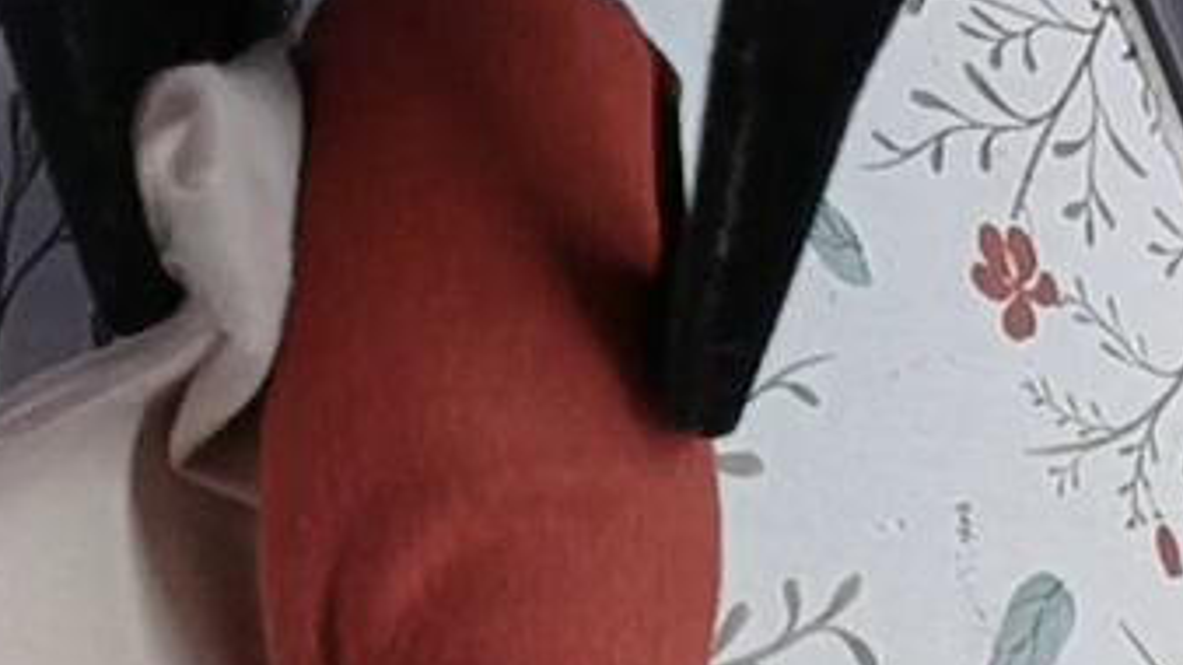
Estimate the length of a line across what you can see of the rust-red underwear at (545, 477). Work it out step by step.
True size ≈ 3.7 cm
Edge pixels: (260, 477), (715, 477)
Apparent size = 715 - 260 = 455 px
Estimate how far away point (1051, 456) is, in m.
0.158
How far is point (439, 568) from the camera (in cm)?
8.4
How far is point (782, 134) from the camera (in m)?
0.078
